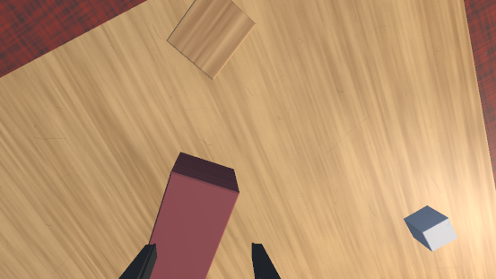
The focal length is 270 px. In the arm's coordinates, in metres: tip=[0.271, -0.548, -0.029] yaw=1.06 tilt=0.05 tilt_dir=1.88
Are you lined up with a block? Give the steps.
Block: pixel (190, 225)
Spot straight below the gripper: (205, 234)
Error right in the picture ~ -0.008 m
Error up in the picture ~ 0.006 m
Picture right, in the arm's axes = (cos(yaw), sin(yaw)) = (cos(1.06), sin(1.06)) = (0.489, 0.872)
Picture up, in the arm's axes = (-sin(yaw), cos(yaw)) = (-0.872, 0.489)
Move = error right * picture right + error up * picture up = -0.008 * (0.489, 0.872) + 0.006 * (-0.872, 0.489) = (-0.009, -0.004) m
Target = tip + move = (0.271, -0.548) + (-0.009, -0.004) = (0.262, -0.552) m
Distance to move = sqrt((-0.009)**2 + (-0.004)**2) = 0.010 m
Lined up (within 0.02 m)? 0.010 < 0.02, so yes
